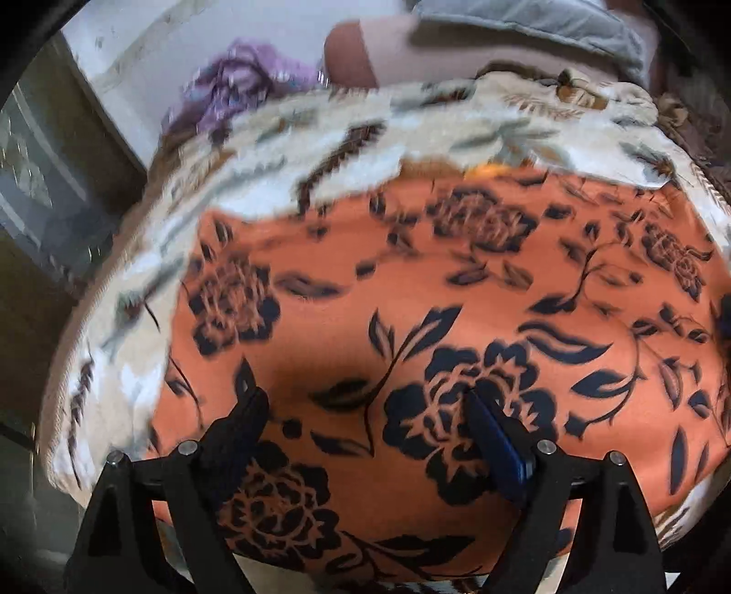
Work out whether point [257, 89] or point [191, 291] is the more distant one. -> point [257, 89]
Work out whether point [452, 454] or point [508, 214] is the more distant one. -> point [508, 214]
Work out whether point [265, 352] or point [352, 222] is the more distant one. -> point [352, 222]
please estimate depth for point [289, 413]
Give it in millimeters. -> 130 mm
Can you measure point [508, 214] to point [352, 222]? Give it in millimeters. -> 109 mm
